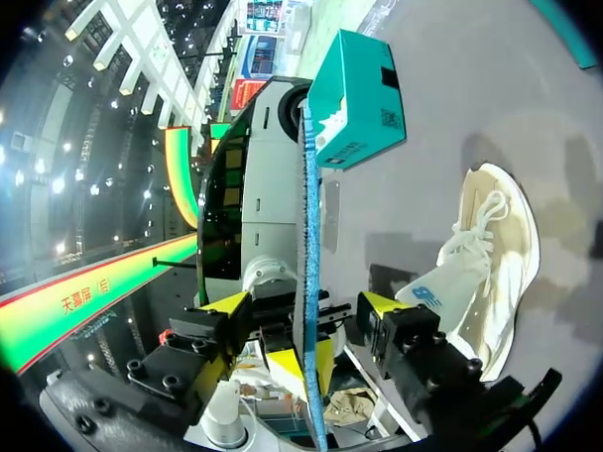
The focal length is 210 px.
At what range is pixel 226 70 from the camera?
603.9 cm

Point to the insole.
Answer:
(309, 218)

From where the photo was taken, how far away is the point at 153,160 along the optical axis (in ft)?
17.983

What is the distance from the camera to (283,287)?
232 mm

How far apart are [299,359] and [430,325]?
87 mm

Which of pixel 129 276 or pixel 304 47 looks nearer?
pixel 304 47

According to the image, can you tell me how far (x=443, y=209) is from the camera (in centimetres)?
28.5

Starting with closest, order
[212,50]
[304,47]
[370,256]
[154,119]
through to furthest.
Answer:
1. [370,256]
2. [304,47]
3. [154,119]
4. [212,50]

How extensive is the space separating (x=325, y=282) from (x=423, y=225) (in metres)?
0.637

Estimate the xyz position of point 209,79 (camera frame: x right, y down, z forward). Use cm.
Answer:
(-351.6, -548.7, 598.2)

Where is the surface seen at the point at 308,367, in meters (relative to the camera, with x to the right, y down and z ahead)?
(0.004, 0.074, 0.092)

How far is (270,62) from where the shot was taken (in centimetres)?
555.5

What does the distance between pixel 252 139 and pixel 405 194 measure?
2521mm

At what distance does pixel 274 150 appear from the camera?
2576 millimetres

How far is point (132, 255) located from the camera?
4.819 m

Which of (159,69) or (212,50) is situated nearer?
(159,69)

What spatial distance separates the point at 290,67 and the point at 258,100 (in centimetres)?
375.1

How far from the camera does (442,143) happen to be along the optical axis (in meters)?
0.273
